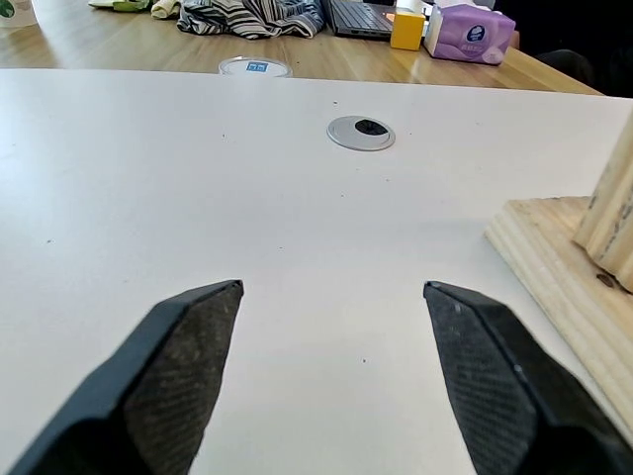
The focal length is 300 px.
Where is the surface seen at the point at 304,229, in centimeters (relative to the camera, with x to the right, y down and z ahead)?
(-1.3, -1.8, 17.7)

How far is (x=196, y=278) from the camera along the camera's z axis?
0.146 meters

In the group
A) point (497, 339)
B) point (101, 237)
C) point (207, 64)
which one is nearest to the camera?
point (497, 339)

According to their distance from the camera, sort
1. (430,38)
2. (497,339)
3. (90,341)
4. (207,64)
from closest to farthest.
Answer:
1. (497,339)
2. (90,341)
3. (207,64)
4. (430,38)

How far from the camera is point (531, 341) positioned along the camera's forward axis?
60 millimetres

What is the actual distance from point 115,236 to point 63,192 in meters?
0.055

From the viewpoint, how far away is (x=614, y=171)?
0.123 m

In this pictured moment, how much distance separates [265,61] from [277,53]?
74mm

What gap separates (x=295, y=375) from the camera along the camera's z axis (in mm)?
120

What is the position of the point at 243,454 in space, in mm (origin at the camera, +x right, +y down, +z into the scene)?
(-27, 65, 100)

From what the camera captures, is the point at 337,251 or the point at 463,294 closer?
the point at 463,294

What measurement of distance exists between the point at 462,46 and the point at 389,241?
488mm

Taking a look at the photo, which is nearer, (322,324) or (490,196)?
(322,324)

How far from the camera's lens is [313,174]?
21.4cm

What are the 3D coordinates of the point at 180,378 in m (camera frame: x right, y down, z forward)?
(-0.030, 0.025, 0.063)

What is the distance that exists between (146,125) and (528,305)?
0.942 feet

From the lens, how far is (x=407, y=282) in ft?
0.516

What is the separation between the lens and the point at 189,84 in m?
0.292

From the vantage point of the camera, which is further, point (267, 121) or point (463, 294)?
point (267, 121)

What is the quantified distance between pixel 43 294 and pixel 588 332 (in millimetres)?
239

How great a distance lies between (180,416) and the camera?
0.063 meters

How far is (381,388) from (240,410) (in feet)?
0.177

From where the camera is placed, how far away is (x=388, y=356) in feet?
0.422
